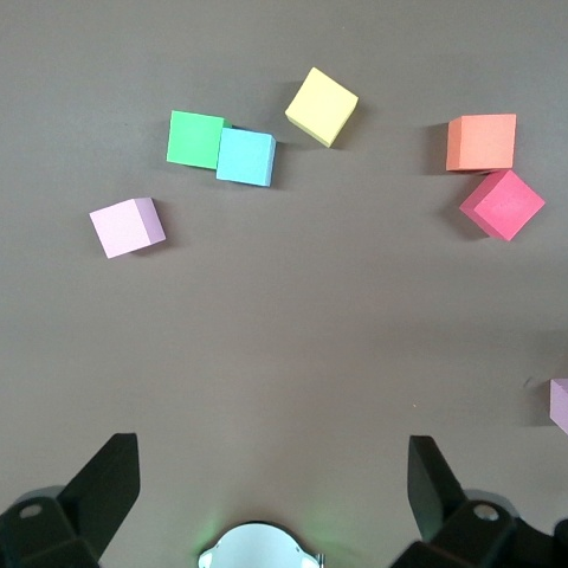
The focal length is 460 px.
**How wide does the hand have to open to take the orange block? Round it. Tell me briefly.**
Around 7 cm across.

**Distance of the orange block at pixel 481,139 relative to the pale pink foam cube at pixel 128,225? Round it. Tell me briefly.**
Around 43 cm, point to point.

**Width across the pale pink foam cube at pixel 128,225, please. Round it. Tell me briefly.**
Roughly 8 cm.

